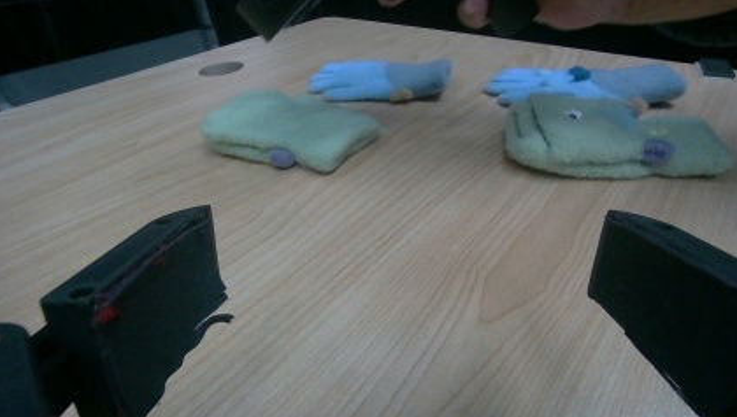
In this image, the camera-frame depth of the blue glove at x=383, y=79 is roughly thirty-four centimetres.
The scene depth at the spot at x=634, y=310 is eight centimetres.
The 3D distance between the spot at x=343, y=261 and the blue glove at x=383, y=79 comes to twenty-one centimetres.
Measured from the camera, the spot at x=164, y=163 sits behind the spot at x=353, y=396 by fourteen centimetres.
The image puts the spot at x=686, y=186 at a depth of twenty-one centimetres.
